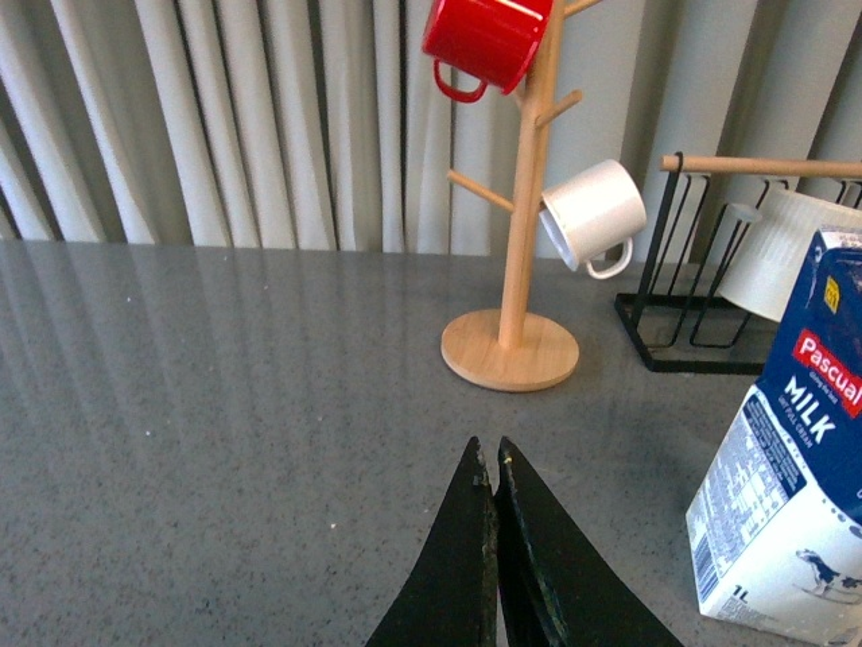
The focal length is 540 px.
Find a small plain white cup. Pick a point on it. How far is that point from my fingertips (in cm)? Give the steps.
Where the fingertips would meet: pixel (478, 445), depth ≈ 10.2 cm
Small plain white cup: pixel (593, 216), depth ≈ 41.8 cm
Forward = object depth - fingertip depth = 41.8 - 10.2 = 31.6 cm
Right of the fingertips ≈ 11.7 cm
Down from the fingertips ≈ -11.1 cm
Straight-line distance = sqrt(forward^2 + right^2 + down^2) = sqrt(31.6^2 + 11.7^2 + (-11.1)^2) = 35.5 cm
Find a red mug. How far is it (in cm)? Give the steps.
Pixel: (485, 37)
Edges: (423, 51), (536, 51)
Size in the image = 536 - 423 = 113 px
True size ≈ 7.5 cm
Distance = focal length * true size / size in the image = 540 * 7.5 / 113 = 35.8 cm
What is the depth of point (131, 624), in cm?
27.5
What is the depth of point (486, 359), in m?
0.480
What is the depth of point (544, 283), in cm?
65.1
